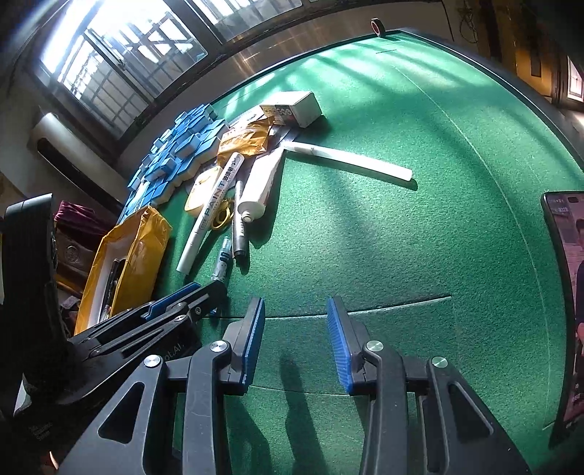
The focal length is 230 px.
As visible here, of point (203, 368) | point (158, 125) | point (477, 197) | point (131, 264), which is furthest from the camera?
point (158, 125)

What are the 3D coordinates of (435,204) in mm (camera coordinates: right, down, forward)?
(94, -28, 125)

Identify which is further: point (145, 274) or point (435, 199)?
point (145, 274)

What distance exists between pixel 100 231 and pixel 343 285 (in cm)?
127.9

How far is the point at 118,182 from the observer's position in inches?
55.32

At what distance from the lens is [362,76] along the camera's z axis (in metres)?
0.25

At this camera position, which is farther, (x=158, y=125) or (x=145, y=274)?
(x=158, y=125)

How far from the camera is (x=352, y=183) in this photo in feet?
0.54

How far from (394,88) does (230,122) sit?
0.30 meters

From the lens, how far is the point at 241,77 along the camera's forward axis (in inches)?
40.37

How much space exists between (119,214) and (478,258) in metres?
2.03

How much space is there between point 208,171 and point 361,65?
317 mm

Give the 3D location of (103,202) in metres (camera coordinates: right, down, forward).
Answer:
(-1.497, -0.353, 1.274)

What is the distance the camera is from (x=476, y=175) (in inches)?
4.59

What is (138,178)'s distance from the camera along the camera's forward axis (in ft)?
1.48

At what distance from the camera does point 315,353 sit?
4.70 inches

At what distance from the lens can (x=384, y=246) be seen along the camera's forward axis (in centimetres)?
13.1

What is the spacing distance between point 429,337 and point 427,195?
9.2cm

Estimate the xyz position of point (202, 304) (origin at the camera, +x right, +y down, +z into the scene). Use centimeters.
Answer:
(-6.1, 3.8, 13.9)

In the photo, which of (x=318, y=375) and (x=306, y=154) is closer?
(x=318, y=375)

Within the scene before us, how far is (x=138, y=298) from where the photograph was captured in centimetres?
19.3

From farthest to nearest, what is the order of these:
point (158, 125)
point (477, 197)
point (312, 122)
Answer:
point (158, 125) > point (312, 122) > point (477, 197)

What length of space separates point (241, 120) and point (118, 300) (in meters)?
0.34
